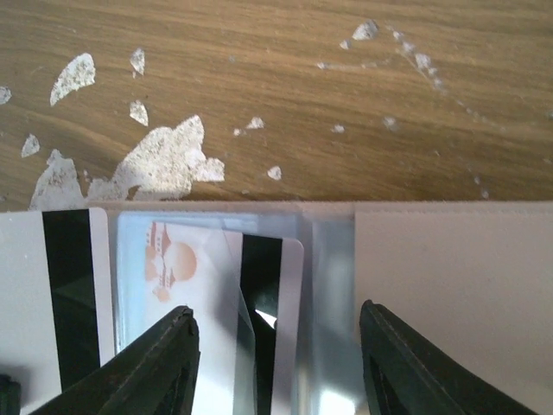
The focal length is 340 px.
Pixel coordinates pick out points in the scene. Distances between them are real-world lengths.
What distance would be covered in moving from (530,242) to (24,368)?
159mm

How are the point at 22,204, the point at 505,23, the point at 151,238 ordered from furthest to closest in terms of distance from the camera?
1. the point at 22,204
2. the point at 151,238
3. the point at 505,23

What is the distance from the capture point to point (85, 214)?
4.17 inches

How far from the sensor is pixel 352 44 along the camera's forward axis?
104mm

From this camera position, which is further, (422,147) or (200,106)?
(200,106)

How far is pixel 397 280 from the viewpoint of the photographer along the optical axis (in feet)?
0.331

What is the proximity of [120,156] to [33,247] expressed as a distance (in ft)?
0.148

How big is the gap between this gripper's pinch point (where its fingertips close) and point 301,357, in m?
0.018

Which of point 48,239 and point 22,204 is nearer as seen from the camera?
point 48,239

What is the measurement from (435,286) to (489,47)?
0.226 feet

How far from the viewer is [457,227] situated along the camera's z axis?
0.317ft

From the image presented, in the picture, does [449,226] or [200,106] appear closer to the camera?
[449,226]

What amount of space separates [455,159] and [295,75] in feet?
0.182

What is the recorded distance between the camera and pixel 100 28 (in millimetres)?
131

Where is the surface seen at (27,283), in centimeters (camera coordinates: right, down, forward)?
(-7.6, 2.3, 10.2)

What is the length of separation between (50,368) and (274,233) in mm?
89

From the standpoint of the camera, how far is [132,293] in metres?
0.118

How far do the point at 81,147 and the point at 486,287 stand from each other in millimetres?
152

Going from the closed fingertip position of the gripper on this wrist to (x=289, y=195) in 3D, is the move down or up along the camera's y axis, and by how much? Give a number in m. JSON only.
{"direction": "up", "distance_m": 0.037}

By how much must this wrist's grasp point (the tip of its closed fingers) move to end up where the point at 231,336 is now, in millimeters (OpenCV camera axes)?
(-15, 7, 10)

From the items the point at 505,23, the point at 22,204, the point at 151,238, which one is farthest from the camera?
the point at 22,204

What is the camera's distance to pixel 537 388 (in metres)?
0.092

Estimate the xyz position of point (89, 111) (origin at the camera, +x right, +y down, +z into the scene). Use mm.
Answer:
(-75, -39, 134)

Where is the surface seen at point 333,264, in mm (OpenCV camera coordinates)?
(17, 17, 106)

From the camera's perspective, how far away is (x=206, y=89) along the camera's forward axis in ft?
0.388

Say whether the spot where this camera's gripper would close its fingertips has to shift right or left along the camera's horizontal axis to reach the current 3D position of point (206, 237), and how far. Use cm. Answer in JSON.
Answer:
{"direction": "left", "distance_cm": 2.3}

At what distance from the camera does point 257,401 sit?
0.104 m
